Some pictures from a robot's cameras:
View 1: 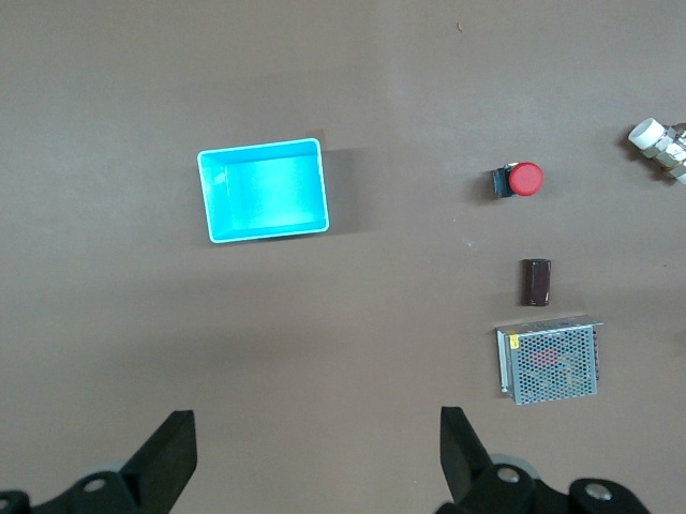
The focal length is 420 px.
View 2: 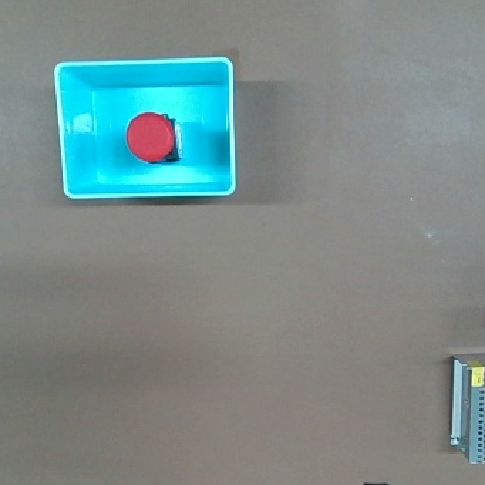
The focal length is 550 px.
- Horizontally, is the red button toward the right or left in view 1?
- Right
